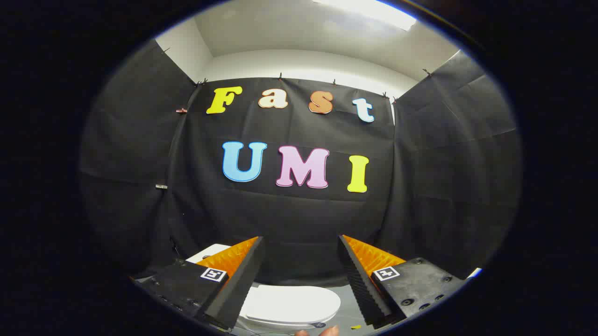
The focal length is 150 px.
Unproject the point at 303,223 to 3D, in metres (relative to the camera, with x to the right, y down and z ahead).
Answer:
(0.007, 0.385, 0.988)

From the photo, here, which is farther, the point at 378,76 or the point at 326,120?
the point at 378,76

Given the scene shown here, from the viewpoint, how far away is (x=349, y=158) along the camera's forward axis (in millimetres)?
1108

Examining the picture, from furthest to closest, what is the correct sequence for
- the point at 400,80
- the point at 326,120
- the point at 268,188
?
1. the point at 400,80
2. the point at 326,120
3. the point at 268,188

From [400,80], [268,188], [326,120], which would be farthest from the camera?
[400,80]

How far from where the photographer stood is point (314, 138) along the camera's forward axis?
109.4 centimetres

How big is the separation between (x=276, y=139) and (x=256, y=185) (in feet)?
1.297

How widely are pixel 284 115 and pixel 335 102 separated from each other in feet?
1.544

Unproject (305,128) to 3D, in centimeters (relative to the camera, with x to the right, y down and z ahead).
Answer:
(1.8, -38.7, 109.6)

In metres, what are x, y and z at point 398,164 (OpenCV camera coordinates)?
(0.812, -0.095, 1.116)

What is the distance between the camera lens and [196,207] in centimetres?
91.7

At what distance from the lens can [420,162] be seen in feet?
2.914

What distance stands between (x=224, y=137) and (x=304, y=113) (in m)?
0.656

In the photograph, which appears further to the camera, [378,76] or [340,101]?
[378,76]

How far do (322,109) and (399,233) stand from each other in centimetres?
128.3

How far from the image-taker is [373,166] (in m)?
1.132

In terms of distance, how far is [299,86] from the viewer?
115.9 cm

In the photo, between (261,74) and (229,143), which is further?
(261,74)

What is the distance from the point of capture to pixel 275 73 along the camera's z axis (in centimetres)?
118.2

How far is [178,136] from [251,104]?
726mm

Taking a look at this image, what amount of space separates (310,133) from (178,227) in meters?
1.375

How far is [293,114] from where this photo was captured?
1.106 m

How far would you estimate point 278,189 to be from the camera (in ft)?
3.262
